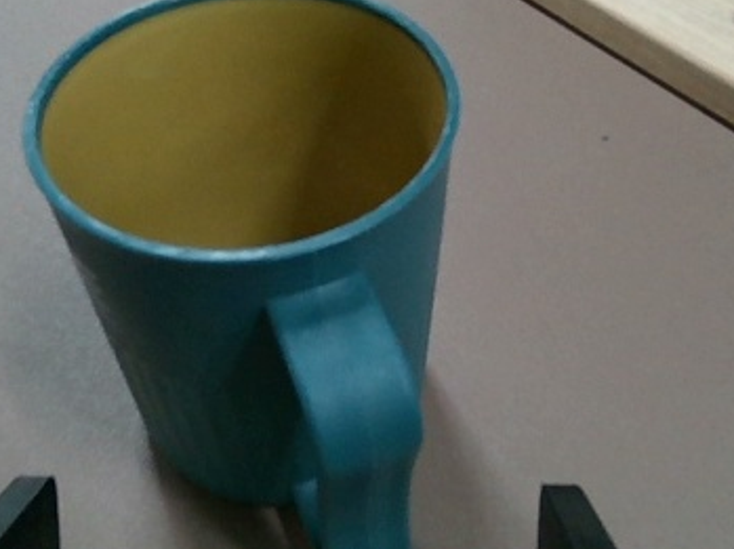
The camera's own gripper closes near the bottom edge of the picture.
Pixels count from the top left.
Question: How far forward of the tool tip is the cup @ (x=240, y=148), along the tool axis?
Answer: 5.2 cm.

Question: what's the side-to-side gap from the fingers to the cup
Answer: 1.8 cm to the left.

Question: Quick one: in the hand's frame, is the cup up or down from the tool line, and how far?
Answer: 7.6 cm up.

